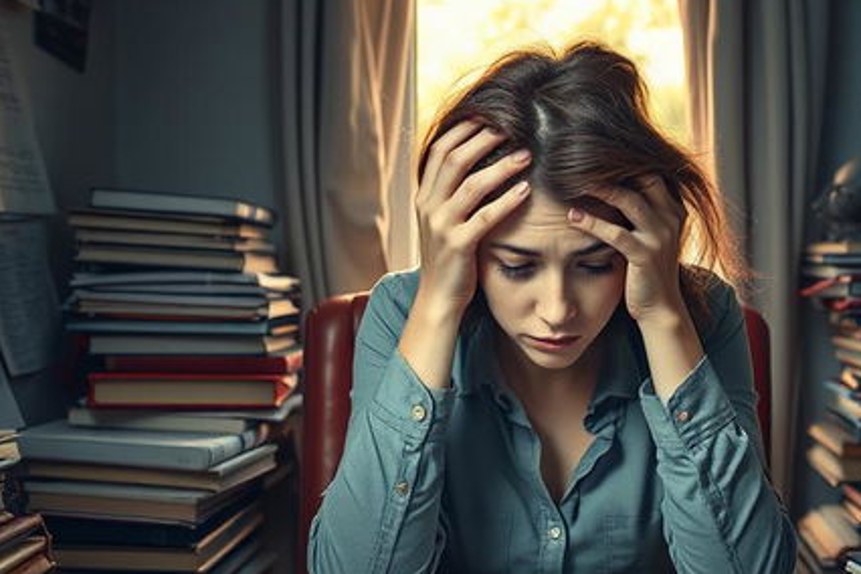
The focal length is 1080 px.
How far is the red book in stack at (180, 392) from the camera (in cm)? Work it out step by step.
Opposite edges: (87, 392), (292, 393)
Real size: about 33.6 cm
Size in pixels = sqrt((292 - 87)^2 + (393 - 392)^2) = 205 px
Depth = focal length * real size / size in pixels = 1080 * 33.6 / 205 = 177.0 cm
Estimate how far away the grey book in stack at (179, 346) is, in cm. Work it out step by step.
Opposite edges: (87, 345), (298, 345)
Real size: about 34.6 cm
Size in pixels = 298 - 87 = 211 px
Depth = focal length * real size / size in pixels = 1080 * 34.6 / 211 = 177.1 cm
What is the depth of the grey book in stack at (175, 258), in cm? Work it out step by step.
Opposite edges: (75, 253), (277, 265)
Real size: about 33.2 cm
Size in pixels = sqrt((277 - 75)^2 + (265 - 253)^2) = 202 px
Depth = focal length * real size / size in pixels = 1080 * 33.2 / 202 = 177.5 cm
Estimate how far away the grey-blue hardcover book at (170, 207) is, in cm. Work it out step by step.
Opposite edges: (90, 197), (272, 214)
Real size: about 29.8 cm
Size in pixels = sqrt((272 - 90)^2 + (214 - 197)^2) = 183 px
Depth = focal length * real size / size in pixels = 1080 * 29.8 / 183 = 175.9 cm
